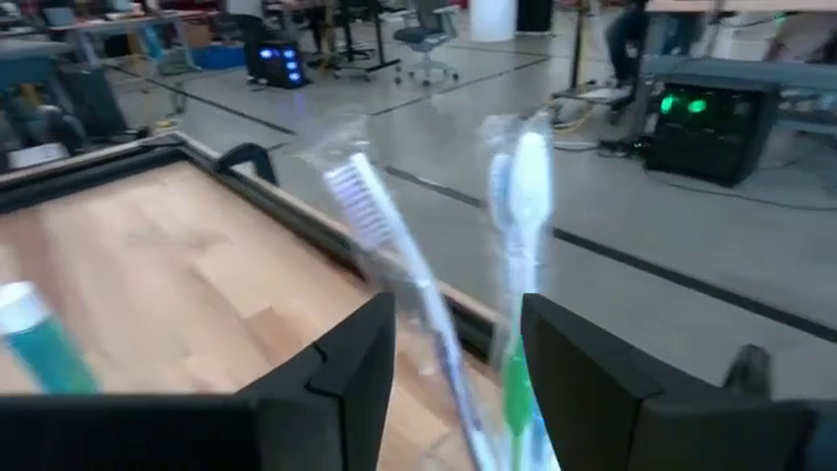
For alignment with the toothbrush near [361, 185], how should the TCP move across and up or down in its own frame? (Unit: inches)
It's 1.2 in left and 0.8 in up.

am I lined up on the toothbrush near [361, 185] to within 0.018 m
No.

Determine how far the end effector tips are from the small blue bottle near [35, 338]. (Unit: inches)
10.8 in from the fingertips.

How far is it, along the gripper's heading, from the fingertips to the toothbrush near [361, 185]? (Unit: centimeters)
4.9 cm from the fingertips.

